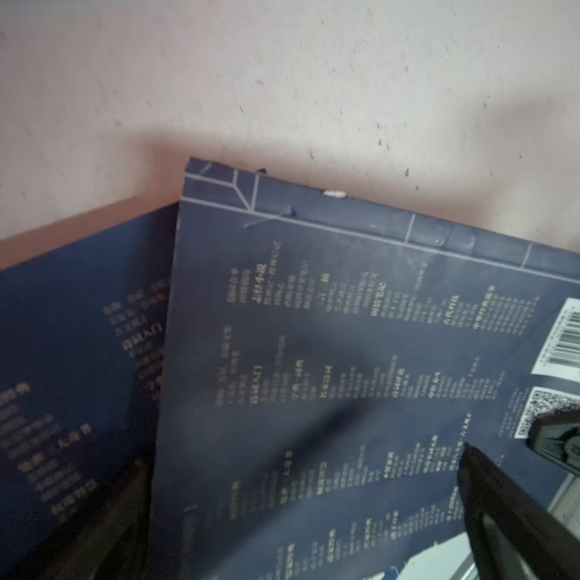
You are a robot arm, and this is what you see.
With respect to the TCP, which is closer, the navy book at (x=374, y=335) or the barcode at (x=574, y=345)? That's the navy book.
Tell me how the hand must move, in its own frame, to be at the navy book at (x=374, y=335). Move the gripper 23 mm right, 23 mm up and 30 mm forward.
